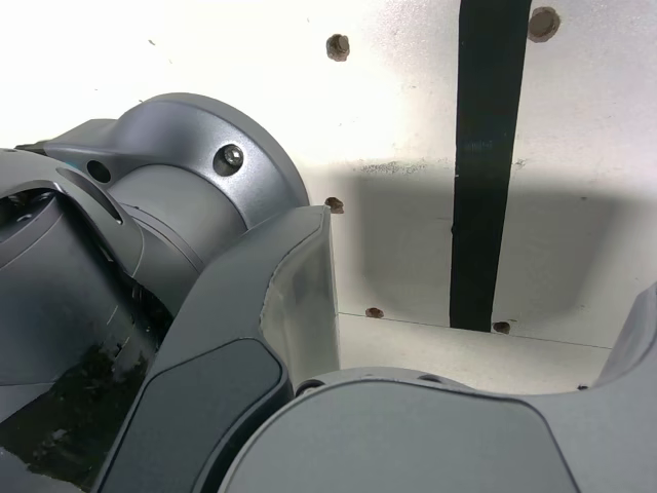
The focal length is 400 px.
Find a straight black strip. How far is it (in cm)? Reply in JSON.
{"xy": [482, 154], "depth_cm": 14.9}
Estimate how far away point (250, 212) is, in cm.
17.4
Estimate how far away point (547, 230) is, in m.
0.160
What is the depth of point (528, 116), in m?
0.136
